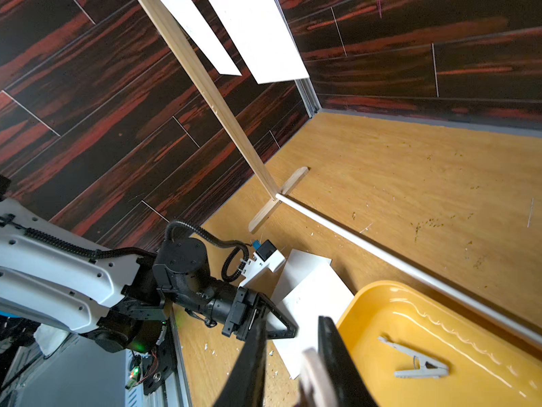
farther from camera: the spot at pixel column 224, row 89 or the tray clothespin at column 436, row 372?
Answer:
spot at pixel column 224, row 89
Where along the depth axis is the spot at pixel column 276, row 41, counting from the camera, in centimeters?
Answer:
20.7
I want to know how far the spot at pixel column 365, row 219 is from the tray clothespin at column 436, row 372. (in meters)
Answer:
0.240
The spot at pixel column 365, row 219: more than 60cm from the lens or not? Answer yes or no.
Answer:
No.
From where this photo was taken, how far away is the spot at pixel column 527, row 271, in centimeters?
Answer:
26.2
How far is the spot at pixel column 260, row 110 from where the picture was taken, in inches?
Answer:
31.9
